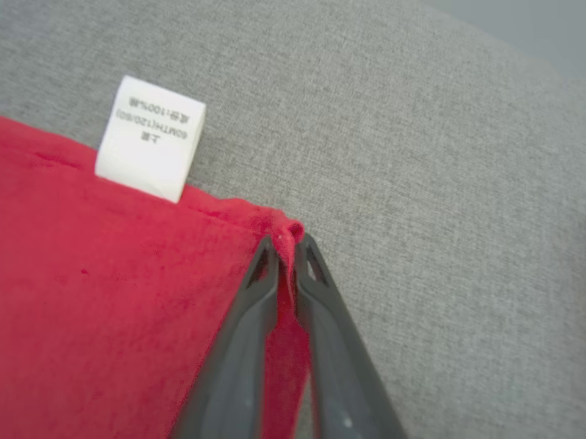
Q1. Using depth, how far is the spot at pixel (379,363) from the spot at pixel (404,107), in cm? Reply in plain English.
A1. As the crow flies, the spot at pixel (379,363) to the spot at pixel (404,107) is 11.1 cm.

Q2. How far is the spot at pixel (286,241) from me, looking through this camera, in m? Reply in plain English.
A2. The estimated depth of the spot at pixel (286,241) from the camera is 0.091 m.

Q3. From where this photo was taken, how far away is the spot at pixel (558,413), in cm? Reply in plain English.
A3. In camera coordinates, the spot at pixel (558,413) has a depth of 11.2 cm.

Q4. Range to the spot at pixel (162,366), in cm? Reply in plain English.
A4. In this image, the depth of the spot at pixel (162,366) is roughly 8.3 cm.

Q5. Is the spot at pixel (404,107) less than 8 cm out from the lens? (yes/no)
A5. No

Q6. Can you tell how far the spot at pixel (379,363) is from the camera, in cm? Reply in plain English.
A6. The spot at pixel (379,363) sits 10.2 cm from the camera.

